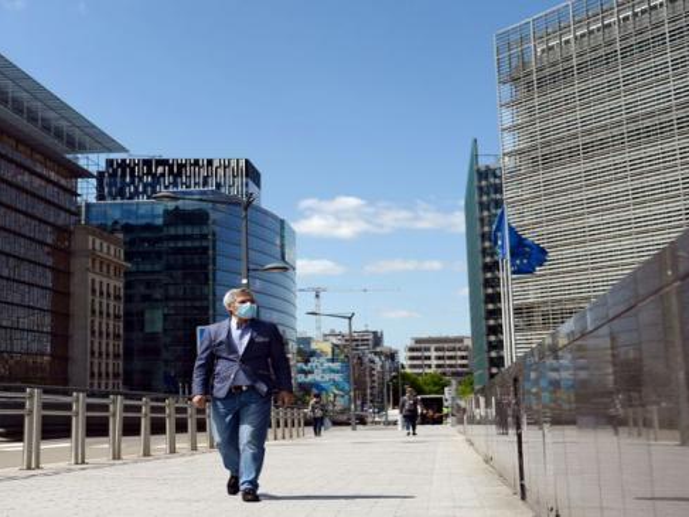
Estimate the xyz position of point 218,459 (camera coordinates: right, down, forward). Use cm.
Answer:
(-199, 318, 1478)

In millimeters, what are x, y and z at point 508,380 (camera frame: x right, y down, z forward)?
(1694, 1257, 9458)

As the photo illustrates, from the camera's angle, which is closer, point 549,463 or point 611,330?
point 611,330

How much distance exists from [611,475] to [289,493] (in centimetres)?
529

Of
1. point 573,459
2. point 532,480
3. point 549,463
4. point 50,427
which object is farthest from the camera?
point 50,427

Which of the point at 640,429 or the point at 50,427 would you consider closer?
the point at 640,429

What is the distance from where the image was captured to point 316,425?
38.7 meters

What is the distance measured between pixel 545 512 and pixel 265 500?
8.63 ft

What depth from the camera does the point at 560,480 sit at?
208 inches

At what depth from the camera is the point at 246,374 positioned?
7.94 metres

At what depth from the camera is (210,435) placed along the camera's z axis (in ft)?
69.3

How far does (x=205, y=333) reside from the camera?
8.25 metres

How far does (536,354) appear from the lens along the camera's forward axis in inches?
254

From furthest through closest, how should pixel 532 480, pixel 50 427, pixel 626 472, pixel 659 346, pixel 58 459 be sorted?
pixel 50 427, pixel 58 459, pixel 532 480, pixel 626 472, pixel 659 346

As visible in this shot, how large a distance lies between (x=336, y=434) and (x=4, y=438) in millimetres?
18745

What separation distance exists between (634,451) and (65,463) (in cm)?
1146

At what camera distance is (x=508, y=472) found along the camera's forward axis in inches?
384

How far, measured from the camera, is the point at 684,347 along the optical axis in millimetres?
2515

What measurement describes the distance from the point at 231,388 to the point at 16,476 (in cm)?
405

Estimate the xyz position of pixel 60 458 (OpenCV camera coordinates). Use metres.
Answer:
(-4.56, 3.20, 15.16)

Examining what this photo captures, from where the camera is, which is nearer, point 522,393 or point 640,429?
point 640,429

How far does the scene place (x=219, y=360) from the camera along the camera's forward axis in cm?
811

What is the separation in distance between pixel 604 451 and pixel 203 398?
4.95m
